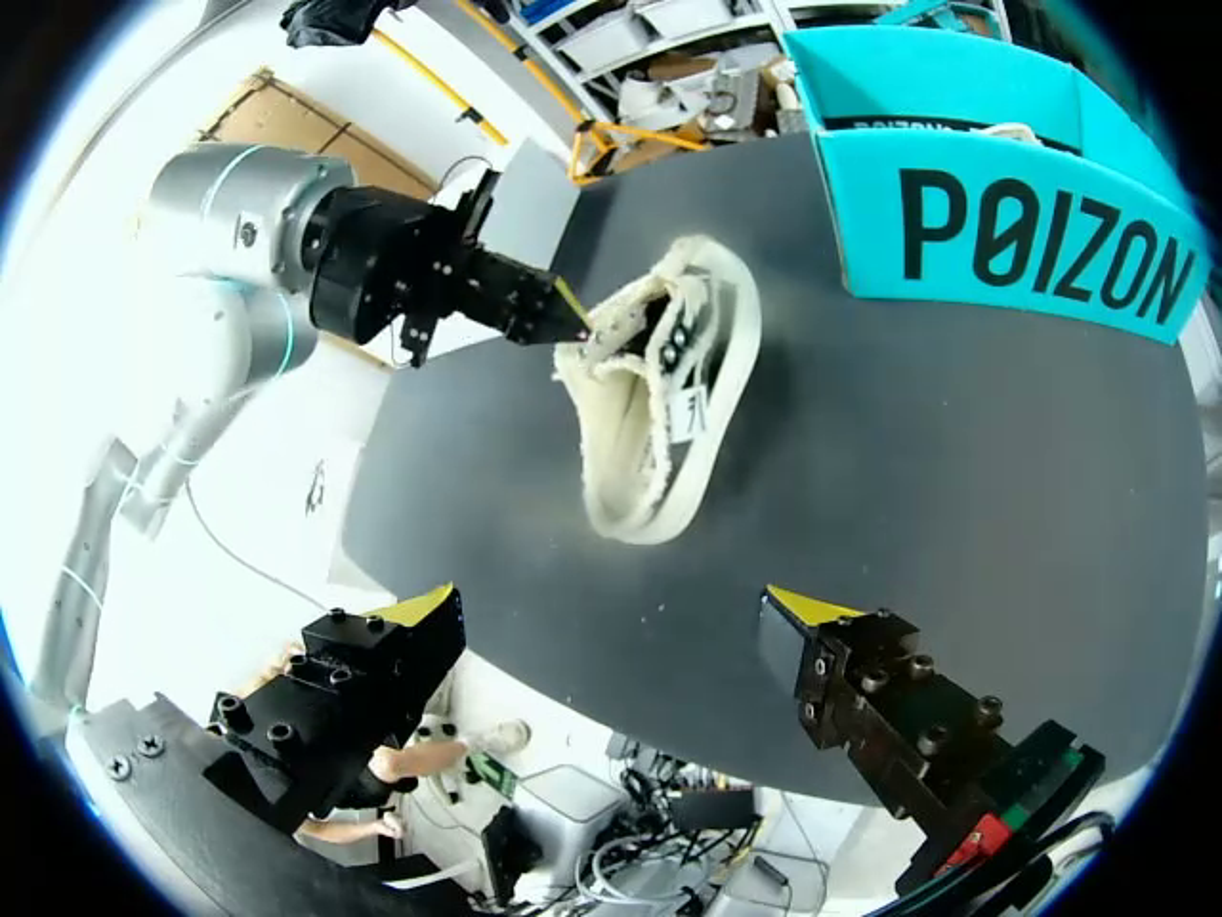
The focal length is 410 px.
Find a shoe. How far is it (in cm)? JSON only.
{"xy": [506, 736], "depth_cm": 108.1}
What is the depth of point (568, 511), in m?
0.36
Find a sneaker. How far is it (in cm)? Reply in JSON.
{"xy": [655, 383], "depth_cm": 24.2}
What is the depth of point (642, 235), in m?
0.44
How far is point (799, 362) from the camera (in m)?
0.28
